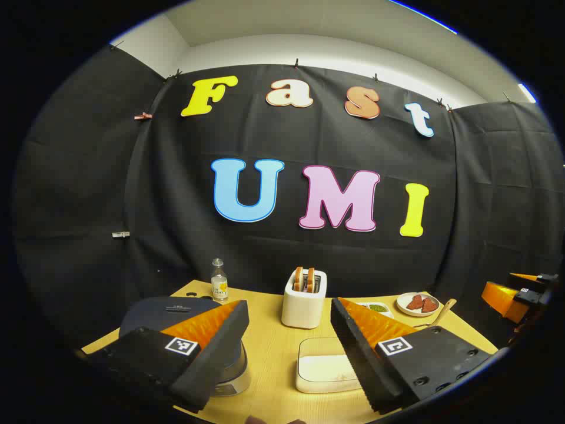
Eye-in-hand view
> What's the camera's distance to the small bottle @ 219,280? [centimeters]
64.4 cm
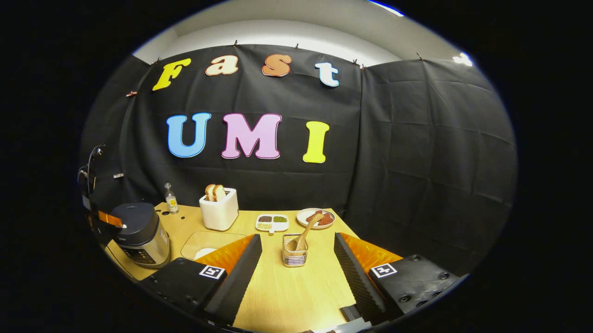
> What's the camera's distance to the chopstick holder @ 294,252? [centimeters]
37.7 cm
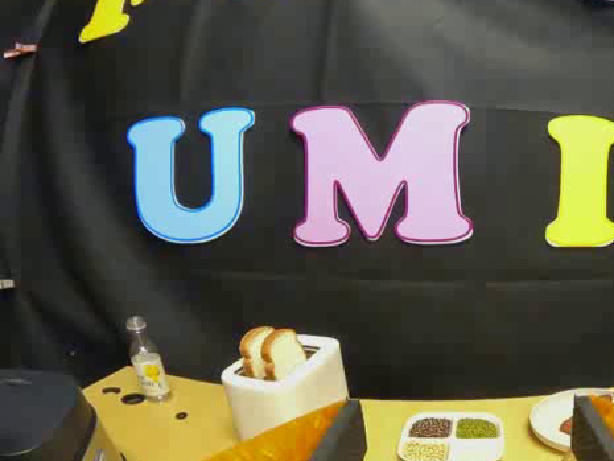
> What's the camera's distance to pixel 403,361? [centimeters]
83.6 cm
